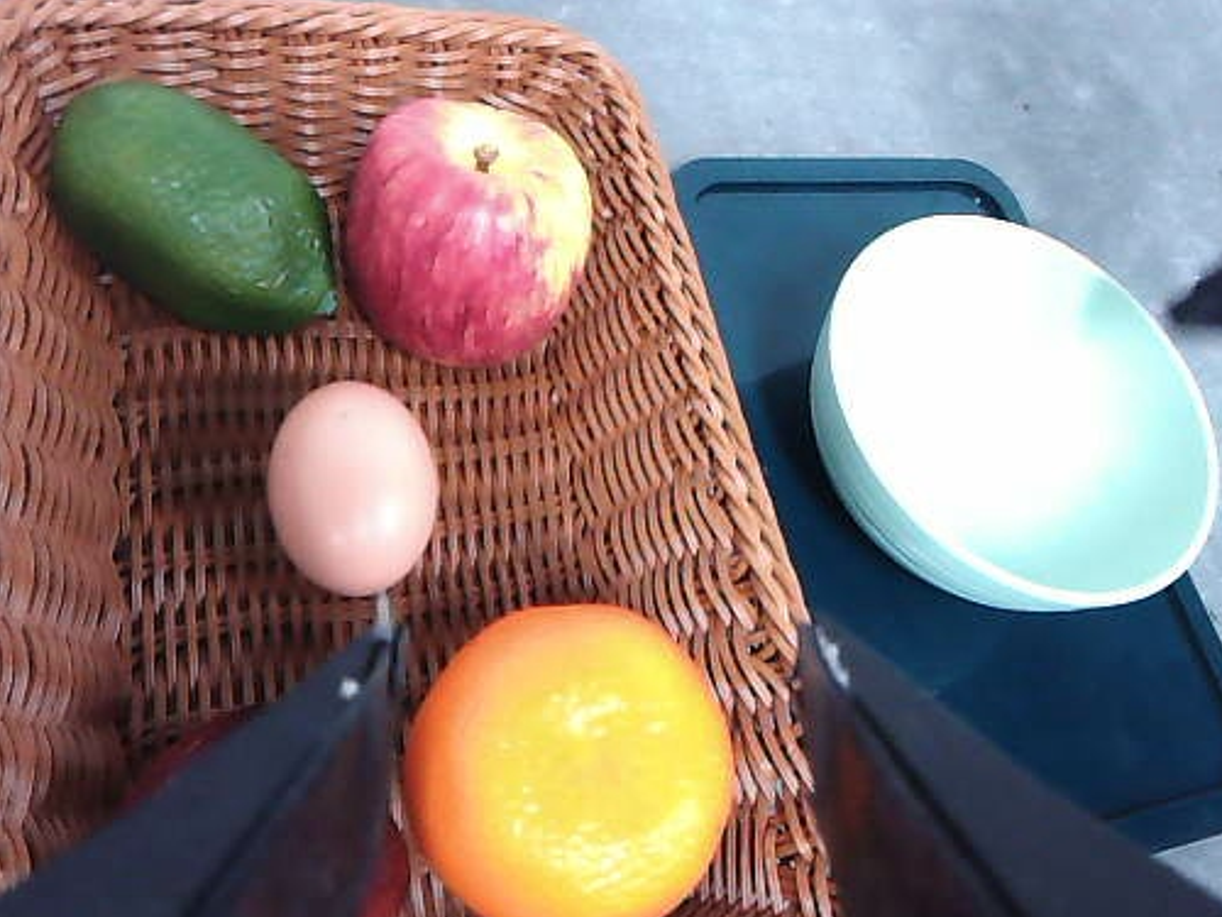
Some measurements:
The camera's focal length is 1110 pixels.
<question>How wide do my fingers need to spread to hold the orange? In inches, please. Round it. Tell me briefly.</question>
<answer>Close to 3 inches.</answer>
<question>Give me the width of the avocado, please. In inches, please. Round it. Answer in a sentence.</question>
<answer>It measures about 2 inches.</answer>
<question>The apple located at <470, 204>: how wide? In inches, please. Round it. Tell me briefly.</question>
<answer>Roughly 3 inches.</answer>
